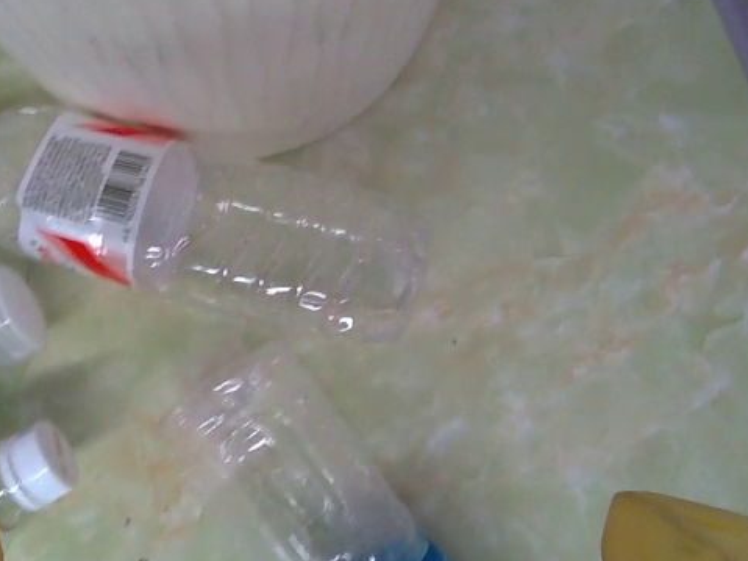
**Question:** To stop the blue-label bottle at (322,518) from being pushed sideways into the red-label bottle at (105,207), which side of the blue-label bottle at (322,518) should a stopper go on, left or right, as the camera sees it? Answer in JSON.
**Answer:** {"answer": "left"}

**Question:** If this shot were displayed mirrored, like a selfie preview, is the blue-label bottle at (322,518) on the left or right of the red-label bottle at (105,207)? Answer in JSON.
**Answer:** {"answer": "left"}

